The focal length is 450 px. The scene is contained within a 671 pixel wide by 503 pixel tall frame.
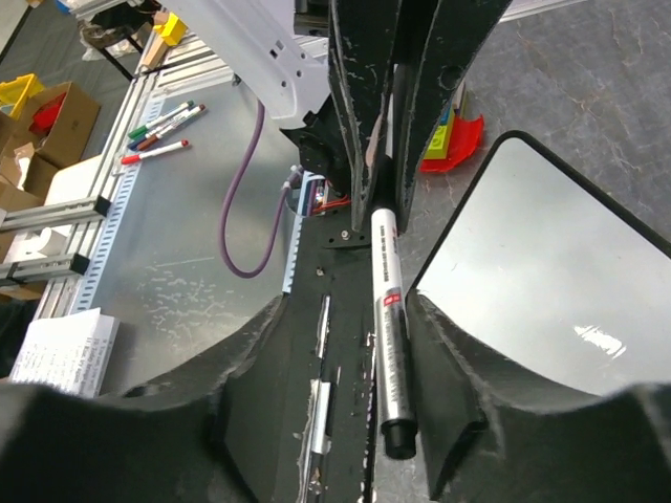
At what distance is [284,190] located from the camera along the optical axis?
2.028ft

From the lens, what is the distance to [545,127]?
1.647 ft

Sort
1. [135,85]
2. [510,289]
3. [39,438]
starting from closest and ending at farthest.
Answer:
[39,438], [510,289], [135,85]

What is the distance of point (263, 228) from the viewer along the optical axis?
61.4 centimetres

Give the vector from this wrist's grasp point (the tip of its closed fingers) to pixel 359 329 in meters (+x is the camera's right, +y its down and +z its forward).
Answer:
(0.021, 0.068, 0.343)

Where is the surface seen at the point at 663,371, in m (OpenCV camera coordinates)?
(0.184, 0.067, 0.245)

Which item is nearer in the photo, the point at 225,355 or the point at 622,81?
the point at 225,355

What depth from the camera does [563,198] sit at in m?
0.299

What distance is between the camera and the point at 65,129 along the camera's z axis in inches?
101.81

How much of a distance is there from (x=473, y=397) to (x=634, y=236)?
0.253 metres

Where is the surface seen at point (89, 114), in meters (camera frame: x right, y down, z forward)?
(-1.463, -0.817, 2.754)

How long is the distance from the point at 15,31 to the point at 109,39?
3503 millimetres

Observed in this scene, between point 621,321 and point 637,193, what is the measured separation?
0.227 m

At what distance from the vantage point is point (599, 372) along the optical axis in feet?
0.905

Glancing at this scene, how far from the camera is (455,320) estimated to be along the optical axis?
0.391 m

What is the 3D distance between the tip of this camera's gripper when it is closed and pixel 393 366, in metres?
0.028

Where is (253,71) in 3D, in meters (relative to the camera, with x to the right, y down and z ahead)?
(-0.074, -0.162, 0.412)

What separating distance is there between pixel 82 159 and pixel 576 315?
9.549 feet

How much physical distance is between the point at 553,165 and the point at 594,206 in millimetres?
43

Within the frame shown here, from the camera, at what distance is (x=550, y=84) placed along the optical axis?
1.719 ft

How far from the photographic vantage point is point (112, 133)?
35.30 inches

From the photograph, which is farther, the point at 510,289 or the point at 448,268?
the point at 448,268

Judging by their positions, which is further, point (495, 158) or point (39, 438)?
point (495, 158)

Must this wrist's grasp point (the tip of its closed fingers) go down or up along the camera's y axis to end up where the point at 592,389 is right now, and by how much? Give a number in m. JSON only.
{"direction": "down", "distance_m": 0.070}

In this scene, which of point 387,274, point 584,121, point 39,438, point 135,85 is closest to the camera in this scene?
point 39,438

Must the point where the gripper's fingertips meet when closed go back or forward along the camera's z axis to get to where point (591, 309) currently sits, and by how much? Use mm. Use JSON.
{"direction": "forward", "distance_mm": 131}

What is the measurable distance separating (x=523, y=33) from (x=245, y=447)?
0.648 m
